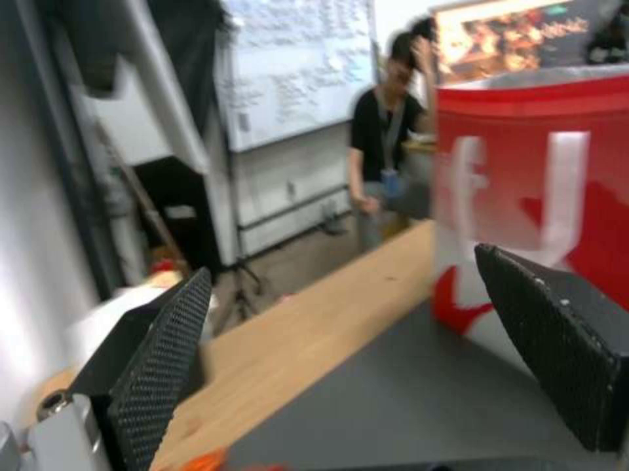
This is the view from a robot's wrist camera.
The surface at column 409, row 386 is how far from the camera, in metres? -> 0.474
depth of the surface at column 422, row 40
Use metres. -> 1.622
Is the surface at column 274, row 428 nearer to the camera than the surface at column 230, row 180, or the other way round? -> surface at column 274, row 428
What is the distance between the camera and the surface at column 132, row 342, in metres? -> 0.082
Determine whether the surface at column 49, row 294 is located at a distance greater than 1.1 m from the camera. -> No
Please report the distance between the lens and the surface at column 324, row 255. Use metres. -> 2.784
